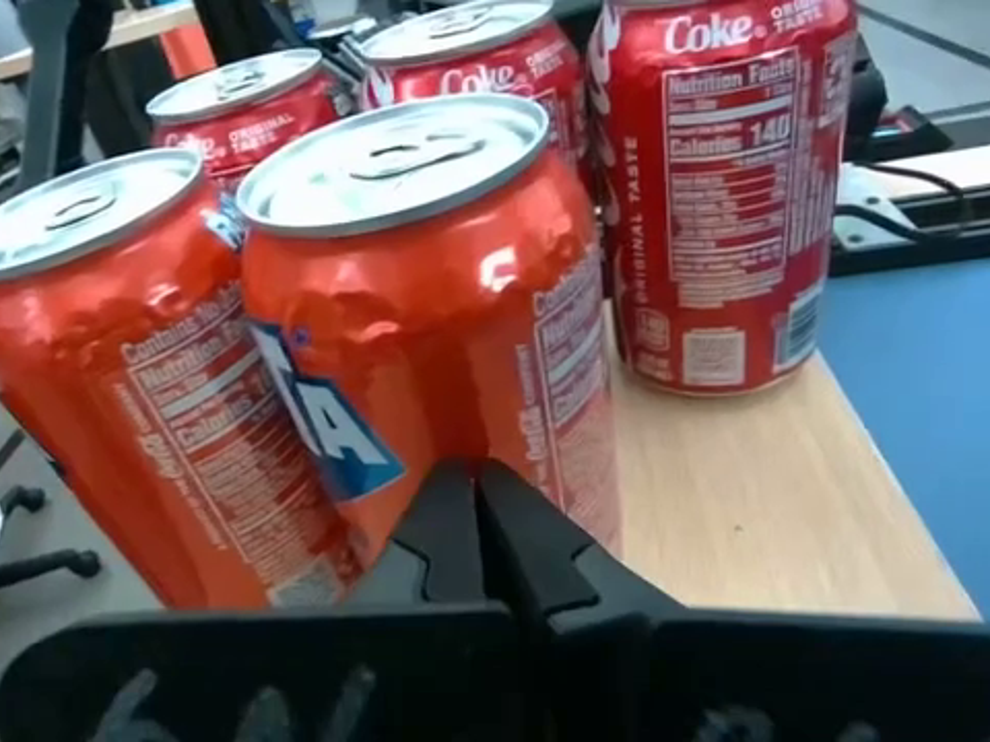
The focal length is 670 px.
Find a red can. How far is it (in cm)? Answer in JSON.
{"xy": [423, 289], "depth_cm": 10.0}
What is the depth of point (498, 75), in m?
0.16
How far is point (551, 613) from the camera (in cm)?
6.4
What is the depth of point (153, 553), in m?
0.15
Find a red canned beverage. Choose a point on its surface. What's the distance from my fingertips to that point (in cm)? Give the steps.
Where the fingertips would meet: pixel (474, 491), depth: about 10.9 cm
Red canned beverage: pixel (720, 75), depth: about 15.2 cm
Forward = object depth - fingertip depth = 15.2 - 10.9 = 4.3 cm
Right of the fingertips: about 6.1 cm
Down from the fingertips: about -8.8 cm
Straight-line distance = sqrt(forward^2 + right^2 + down^2) = sqrt(4.3^2 + 6.1^2 + (-8.8)^2) = 11.5 cm
